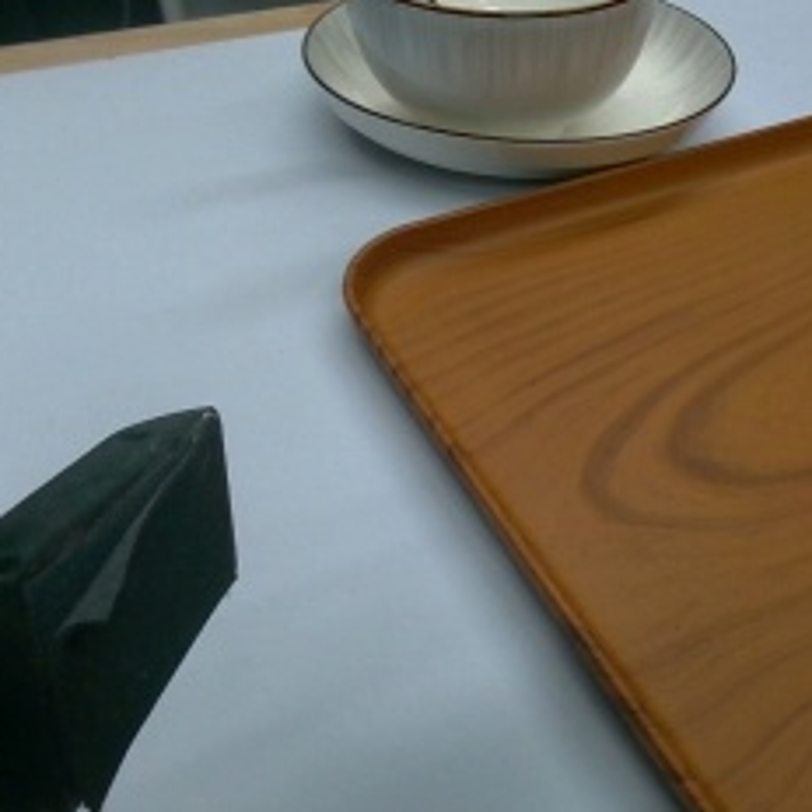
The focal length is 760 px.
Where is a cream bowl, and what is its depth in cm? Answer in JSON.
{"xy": [495, 54], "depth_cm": 24.3}
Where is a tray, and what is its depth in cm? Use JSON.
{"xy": [677, 334], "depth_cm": 23.8}
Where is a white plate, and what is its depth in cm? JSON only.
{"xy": [680, 78], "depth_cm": 33.5}
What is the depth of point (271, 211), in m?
0.280
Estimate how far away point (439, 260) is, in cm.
25.8
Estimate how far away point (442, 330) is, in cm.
23.4
